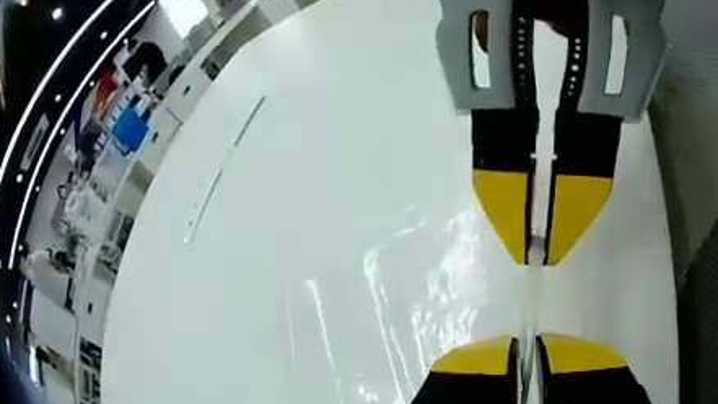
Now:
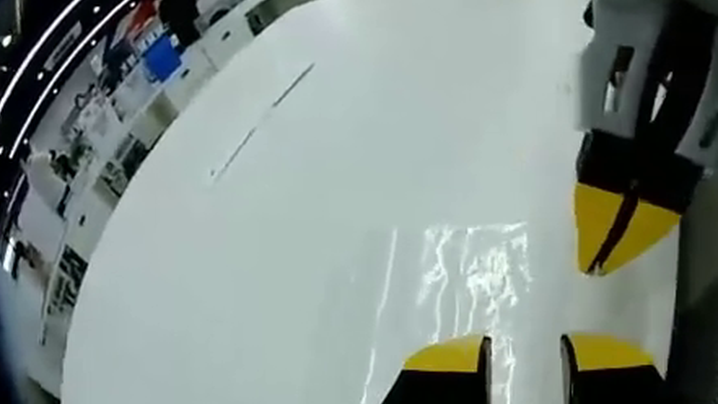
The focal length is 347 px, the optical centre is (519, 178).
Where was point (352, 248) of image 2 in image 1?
[315, 276]
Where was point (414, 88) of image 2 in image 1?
[355, 98]
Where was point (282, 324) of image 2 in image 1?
[266, 368]
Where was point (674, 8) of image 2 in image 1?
moved
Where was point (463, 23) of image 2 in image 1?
[398, 21]
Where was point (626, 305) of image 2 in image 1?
[607, 285]
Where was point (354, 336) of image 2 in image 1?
[331, 368]
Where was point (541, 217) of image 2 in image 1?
hidden
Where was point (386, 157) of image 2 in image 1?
[335, 174]
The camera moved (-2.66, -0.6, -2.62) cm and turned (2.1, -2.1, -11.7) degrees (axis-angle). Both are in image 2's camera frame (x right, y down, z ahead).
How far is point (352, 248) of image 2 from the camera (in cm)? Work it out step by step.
In image 1: (315, 276)
Lens distortion: too large to triangulate
Depth ≈ 26.1 cm
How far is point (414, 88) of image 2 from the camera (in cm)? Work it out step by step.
In image 1: (355, 98)
Lens distortion: too large to triangulate
Depth ≈ 39.8 cm
